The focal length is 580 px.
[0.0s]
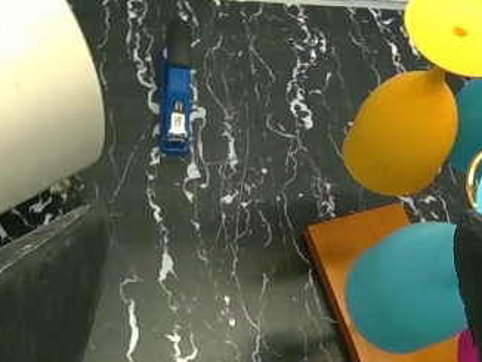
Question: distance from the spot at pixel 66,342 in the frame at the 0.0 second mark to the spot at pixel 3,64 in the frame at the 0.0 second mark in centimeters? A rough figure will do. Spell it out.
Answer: thirty centimetres

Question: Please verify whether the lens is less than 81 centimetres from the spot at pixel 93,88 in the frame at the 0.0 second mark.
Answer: yes

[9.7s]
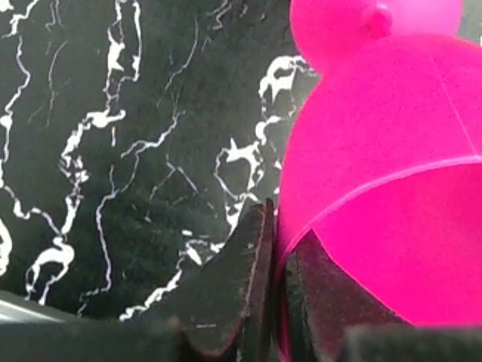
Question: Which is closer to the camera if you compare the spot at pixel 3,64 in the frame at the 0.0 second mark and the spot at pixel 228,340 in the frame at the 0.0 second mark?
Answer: the spot at pixel 3,64 in the frame at the 0.0 second mark

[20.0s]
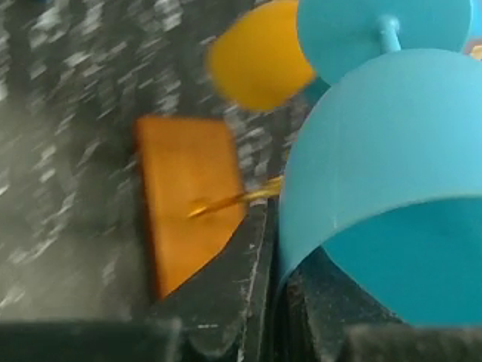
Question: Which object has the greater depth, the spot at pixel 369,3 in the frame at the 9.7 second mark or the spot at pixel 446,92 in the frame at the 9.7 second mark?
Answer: the spot at pixel 369,3 in the frame at the 9.7 second mark

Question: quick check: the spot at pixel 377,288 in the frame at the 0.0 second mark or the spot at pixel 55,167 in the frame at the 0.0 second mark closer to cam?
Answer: the spot at pixel 377,288 in the frame at the 0.0 second mark

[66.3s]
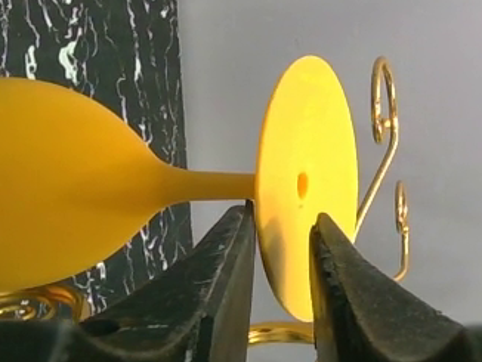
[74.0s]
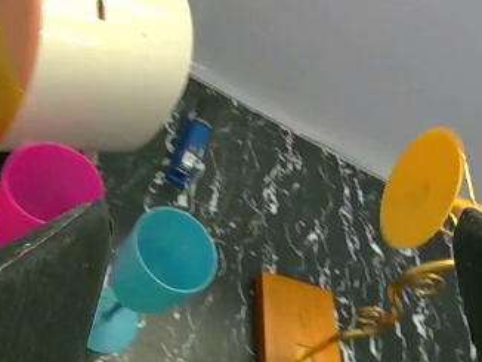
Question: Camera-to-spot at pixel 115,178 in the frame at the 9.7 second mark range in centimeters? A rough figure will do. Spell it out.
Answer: thirty-five centimetres

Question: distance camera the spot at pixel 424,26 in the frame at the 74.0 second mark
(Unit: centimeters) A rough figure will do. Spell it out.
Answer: eighty-nine centimetres

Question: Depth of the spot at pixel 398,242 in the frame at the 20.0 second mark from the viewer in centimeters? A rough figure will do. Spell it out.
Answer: sixteen centimetres

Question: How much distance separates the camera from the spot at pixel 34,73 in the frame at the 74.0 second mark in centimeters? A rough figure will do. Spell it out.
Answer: fifty-one centimetres

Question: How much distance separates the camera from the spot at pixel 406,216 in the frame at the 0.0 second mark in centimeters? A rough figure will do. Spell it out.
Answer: sixty-four centimetres

